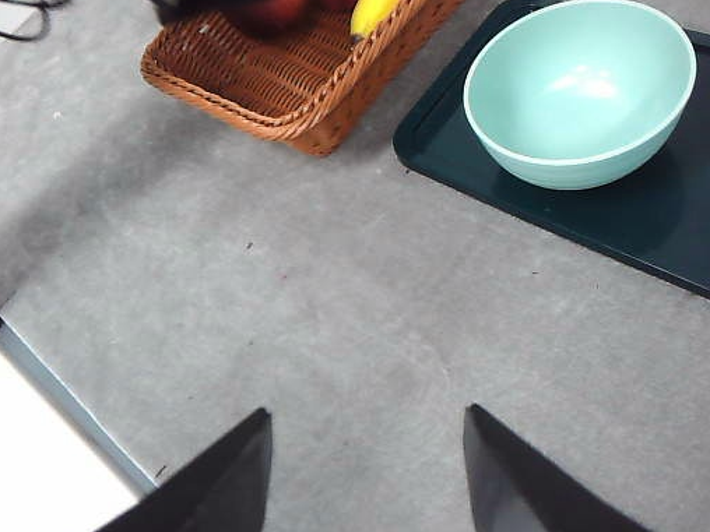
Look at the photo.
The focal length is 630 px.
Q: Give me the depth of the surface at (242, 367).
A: 396 mm
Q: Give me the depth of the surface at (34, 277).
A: 508 mm
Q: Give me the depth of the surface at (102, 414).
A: 416 mm
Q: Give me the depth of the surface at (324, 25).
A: 528 mm
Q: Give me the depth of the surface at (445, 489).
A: 317 mm
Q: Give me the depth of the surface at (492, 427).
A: 108 mm
